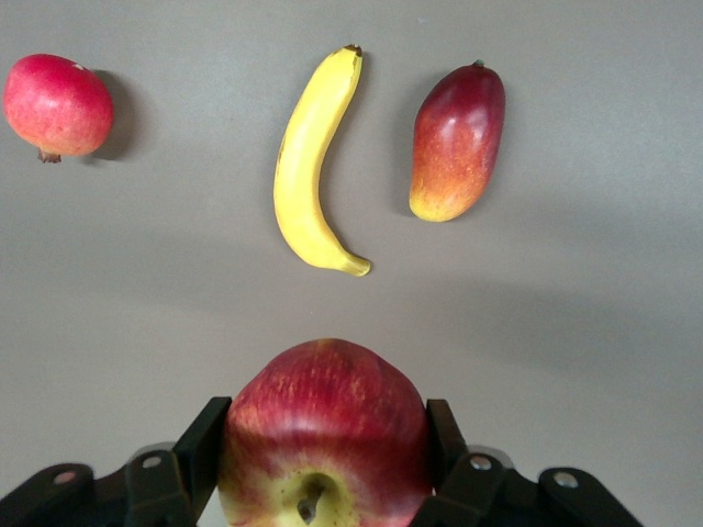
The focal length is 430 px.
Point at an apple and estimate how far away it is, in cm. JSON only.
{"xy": [325, 436], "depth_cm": 12.7}
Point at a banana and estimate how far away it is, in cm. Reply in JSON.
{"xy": [327, 93], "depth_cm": 33.4}
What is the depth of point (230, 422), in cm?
13.8
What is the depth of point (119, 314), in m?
0.45
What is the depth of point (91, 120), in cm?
34.8
